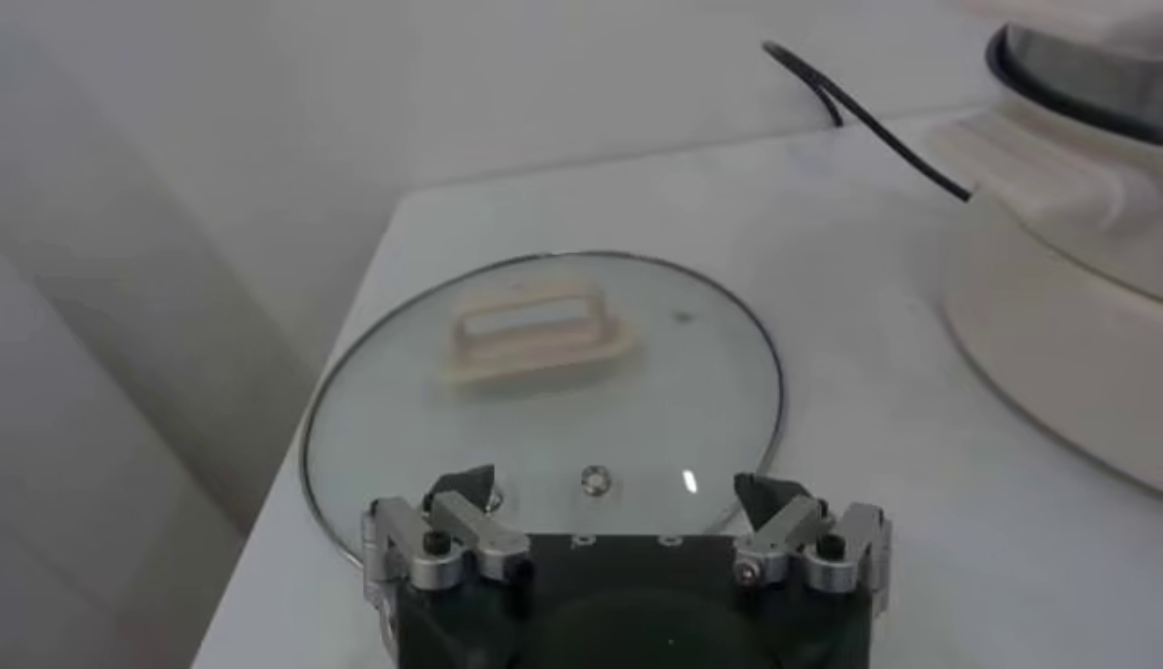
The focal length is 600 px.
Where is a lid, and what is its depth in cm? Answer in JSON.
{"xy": [575, 369], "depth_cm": 36.3}
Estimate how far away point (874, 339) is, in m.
0.361
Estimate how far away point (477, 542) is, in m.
0.154
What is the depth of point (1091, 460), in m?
0.277
